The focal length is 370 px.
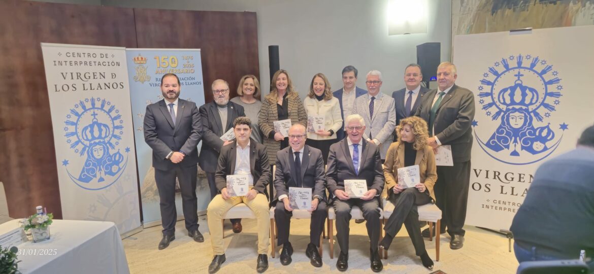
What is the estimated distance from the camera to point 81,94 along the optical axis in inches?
134

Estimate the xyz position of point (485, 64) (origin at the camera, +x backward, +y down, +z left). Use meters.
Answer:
(-3.40, -0.67, -1.75)

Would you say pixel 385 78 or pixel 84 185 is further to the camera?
pixel 385 78

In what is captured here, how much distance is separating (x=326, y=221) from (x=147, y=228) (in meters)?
2.03

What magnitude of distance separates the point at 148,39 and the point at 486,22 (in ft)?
12.2

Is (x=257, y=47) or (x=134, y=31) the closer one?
(x=134, y=31)

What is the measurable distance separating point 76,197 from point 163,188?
0.77 m

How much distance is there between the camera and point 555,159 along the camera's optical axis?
45.9 inches

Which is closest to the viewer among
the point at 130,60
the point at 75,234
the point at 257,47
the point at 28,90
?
the point at 75,234

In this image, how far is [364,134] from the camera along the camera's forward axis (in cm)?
391

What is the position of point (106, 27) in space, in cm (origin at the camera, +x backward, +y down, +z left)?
(-372, -111, 194)

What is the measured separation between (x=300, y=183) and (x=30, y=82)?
2550mm

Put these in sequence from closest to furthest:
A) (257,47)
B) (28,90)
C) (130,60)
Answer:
(28,90) < (130,60) < (257,47)

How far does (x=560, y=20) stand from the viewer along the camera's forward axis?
11.1ft

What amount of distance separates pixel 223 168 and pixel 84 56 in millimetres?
1648

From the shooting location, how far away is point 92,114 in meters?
3.48

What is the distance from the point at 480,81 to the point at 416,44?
1.51 meters

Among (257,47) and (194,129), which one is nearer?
(194,129)

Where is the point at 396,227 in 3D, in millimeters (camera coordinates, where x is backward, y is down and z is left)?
(-3100, 763, -845)

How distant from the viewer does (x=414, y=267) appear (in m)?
3.05

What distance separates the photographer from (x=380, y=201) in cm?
325

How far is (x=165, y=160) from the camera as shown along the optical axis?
11.8ft

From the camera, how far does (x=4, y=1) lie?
119 inches
